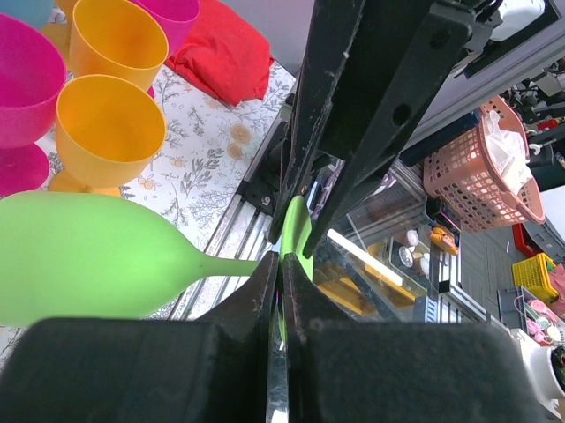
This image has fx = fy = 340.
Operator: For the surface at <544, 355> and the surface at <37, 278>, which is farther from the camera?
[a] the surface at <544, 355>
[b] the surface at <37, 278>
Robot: [a] the surface at <544, 355>
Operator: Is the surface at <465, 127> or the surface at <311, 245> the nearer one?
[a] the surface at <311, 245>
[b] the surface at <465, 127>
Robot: [a] the surface at <311, 245>
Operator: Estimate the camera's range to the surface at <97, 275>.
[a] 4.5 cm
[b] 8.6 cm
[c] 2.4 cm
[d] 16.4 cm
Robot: [d] 16.4 cm
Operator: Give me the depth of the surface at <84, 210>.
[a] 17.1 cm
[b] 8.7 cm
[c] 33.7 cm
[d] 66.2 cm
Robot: [a] 17.1 cm
